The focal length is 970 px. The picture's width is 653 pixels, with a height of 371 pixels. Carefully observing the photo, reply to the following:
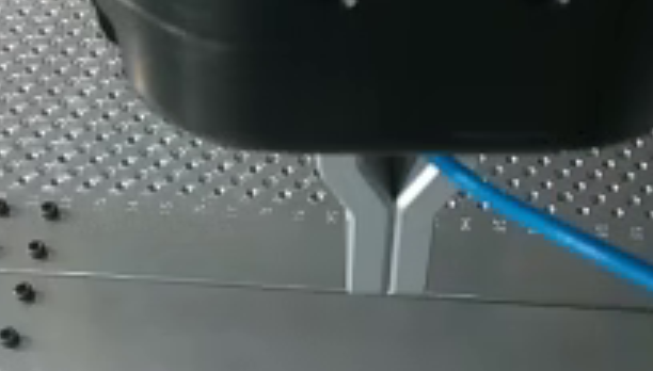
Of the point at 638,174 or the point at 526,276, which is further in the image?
the point at 638,174

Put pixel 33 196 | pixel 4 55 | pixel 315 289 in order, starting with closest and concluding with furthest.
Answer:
pixel 315 289, pixel 33 196, pixel 4 55

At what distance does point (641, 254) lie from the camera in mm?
570

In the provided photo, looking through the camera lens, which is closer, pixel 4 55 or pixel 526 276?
pixel 526 276

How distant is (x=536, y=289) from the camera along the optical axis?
55.1 centimetres

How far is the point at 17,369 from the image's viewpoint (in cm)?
50.4

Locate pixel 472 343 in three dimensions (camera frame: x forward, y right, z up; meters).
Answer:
(0.524, 0.079, -0.086)

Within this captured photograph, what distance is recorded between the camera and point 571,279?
55.6 cm

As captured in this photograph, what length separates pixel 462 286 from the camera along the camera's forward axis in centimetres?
55.1

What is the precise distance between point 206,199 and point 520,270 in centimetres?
19.1

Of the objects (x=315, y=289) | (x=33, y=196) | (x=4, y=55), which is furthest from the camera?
(x=4, y=55)

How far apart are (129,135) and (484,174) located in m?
0.23

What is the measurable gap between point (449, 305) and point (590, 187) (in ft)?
0.43

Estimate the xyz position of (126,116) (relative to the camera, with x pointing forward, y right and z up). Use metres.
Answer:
(0.637, -0.131, 0.045)

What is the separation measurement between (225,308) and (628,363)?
0.722ft

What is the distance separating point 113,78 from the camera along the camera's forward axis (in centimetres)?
66.3

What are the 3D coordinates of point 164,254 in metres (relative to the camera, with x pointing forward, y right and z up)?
(0.559, -0.094, -0.040)

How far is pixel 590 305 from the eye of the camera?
21.41 inches

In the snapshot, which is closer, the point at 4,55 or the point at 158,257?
the point at 158,257

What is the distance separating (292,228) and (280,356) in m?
0.09

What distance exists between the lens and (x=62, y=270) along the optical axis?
1.802ft

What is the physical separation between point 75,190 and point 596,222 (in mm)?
316

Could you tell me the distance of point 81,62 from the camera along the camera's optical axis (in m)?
0.67
